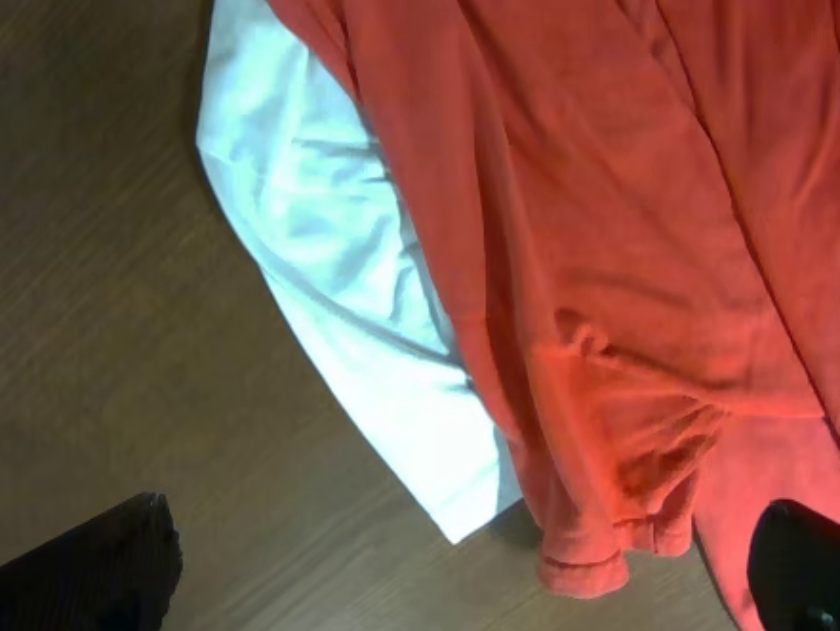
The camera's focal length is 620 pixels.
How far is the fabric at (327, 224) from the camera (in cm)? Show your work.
True span ~ 25.1 cm
Endpoints: (212, 24), (495, 514)
Apparent span = sqrt((495 - 212)**2 + (514 - 24)**2) = 566 px
Distance = focal length * true span / apparent span = 620 * 25.1 / 566 = 27.5 cm
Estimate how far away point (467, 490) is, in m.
0.30
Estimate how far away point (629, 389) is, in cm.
27.0
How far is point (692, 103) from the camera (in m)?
0.25
